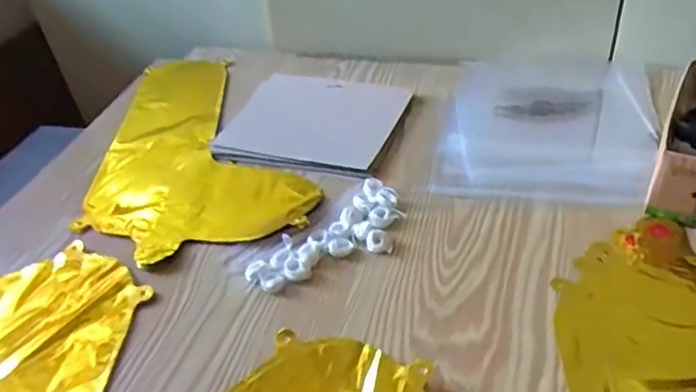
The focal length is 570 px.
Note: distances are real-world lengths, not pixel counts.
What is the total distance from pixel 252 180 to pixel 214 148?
0.273 feet

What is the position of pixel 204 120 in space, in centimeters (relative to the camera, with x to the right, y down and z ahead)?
(-18.8, -9.9, 74.8)

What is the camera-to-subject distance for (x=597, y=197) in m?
0.550

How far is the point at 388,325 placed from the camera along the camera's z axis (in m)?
0.450

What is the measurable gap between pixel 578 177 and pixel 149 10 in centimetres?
69.8

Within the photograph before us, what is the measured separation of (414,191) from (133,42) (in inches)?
24.07

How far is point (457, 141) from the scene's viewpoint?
2.125ft

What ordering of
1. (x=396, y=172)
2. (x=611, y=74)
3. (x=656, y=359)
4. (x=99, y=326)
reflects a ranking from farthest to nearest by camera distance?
(x=611, y=74)
(x=396, y=172)
(x=99, y=326)
(x=656, y=359)

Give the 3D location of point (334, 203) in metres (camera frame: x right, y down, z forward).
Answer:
(-0.014, 0.008, 0.565)

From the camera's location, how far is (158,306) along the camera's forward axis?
0.493 m

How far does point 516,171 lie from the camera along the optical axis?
59.7 centimetres

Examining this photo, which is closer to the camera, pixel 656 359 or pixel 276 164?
pixel 656 359

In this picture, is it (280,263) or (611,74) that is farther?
(611,74)

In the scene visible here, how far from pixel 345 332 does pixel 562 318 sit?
167 mm

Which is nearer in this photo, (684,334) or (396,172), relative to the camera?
(684,334)

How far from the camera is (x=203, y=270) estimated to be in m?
0.518

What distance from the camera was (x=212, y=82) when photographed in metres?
0.810

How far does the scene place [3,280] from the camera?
1.747 ft

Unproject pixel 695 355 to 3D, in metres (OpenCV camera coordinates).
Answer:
(0.244, 0.112, 0.401)

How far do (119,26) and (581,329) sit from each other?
0.797m

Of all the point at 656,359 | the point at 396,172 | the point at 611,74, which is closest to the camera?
the point at 656,359

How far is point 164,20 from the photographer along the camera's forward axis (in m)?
0.943

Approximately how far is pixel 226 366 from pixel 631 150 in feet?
1.504
